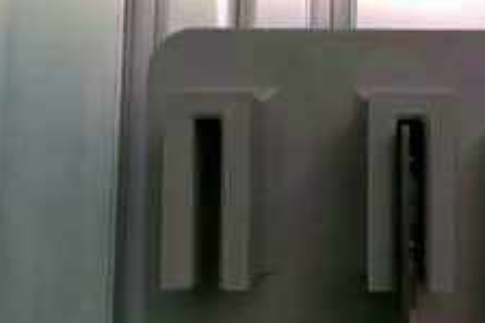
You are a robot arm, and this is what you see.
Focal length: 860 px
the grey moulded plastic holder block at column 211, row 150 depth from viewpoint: 15.6 centimetres
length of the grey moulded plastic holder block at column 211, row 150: 3.6 centimetres
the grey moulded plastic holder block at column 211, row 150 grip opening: 1.8 centimetres
